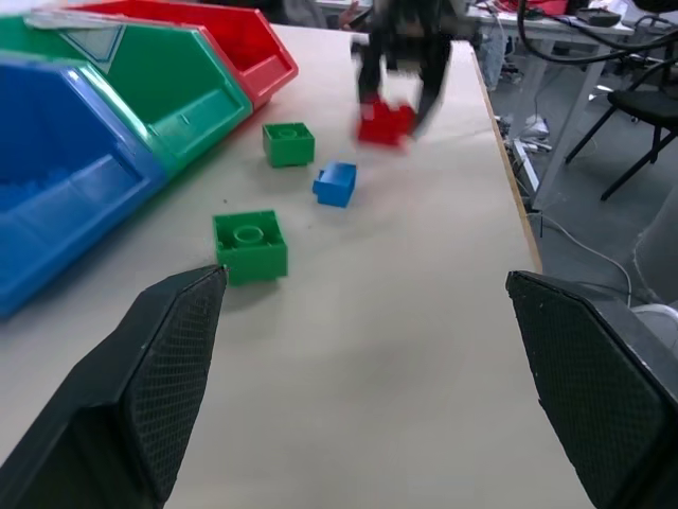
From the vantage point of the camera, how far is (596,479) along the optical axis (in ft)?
0.22

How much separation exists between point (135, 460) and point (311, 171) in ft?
0.85

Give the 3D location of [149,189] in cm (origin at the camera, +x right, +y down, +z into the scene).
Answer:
(-9.5, -3.4, 21.1)

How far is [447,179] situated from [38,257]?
248mm

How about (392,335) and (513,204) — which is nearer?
(392,335)

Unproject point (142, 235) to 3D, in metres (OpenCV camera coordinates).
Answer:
(-0.106, -0.011, 0.226)

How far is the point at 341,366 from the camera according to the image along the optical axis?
16.6 cm

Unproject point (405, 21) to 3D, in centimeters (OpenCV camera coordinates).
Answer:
(4.5, -15.4, 27.3)

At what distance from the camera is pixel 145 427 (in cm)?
6.1

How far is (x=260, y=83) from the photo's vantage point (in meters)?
0.35

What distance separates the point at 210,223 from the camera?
9.48 inches

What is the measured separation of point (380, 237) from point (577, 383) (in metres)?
0.17

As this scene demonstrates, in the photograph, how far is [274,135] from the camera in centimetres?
31.1

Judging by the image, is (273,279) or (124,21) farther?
(124,21)

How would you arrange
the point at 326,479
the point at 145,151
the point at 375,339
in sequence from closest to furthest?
the point at 326,479 < the point at 375,339 < the point at 145,151

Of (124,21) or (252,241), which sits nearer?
(252,241)

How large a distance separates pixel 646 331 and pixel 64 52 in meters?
0.39

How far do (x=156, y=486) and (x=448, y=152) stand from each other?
32.5 centimetres

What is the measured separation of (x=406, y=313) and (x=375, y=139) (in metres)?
0.16

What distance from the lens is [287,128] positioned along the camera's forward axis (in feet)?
1.02

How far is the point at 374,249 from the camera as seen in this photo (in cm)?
23.1

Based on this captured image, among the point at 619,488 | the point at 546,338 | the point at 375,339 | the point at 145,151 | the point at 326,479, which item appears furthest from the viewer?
the point at 145,151

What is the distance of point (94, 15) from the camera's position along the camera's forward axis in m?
0.31
